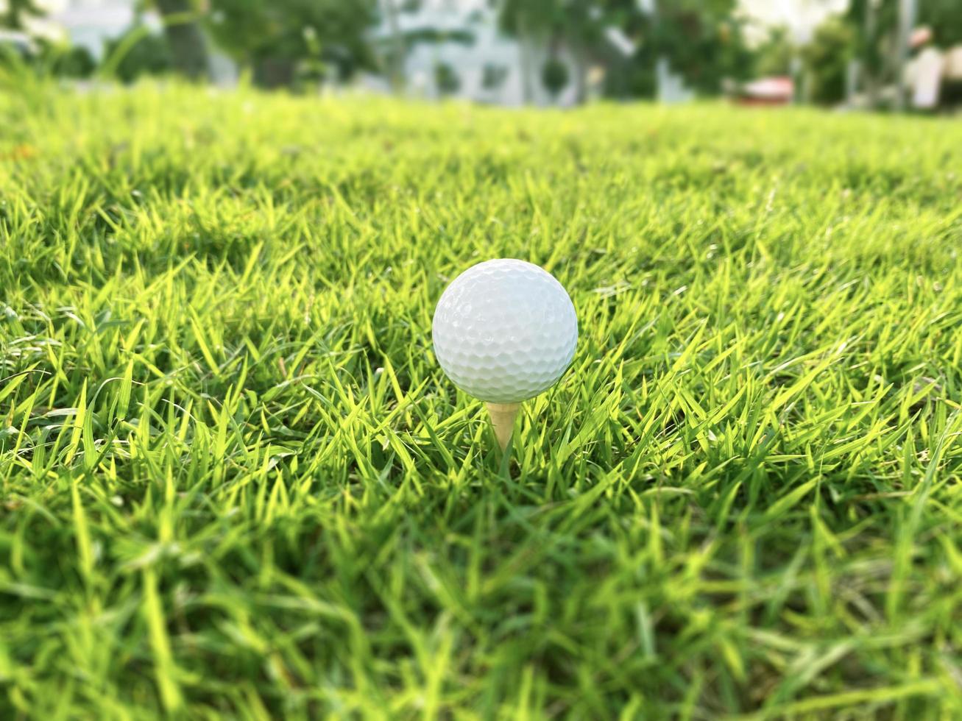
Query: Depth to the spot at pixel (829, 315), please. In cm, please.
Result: Roughly 28.4 cm
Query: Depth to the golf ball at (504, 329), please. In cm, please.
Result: Roughly 26.9 cm
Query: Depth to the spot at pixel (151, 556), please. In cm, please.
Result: Roughly 26.2 cm
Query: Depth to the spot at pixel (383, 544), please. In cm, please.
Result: Roughly 26.5 cm
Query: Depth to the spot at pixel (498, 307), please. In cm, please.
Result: Roughly 27.0 cm
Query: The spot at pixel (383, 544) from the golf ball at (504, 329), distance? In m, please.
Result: Roughly 0.071 m
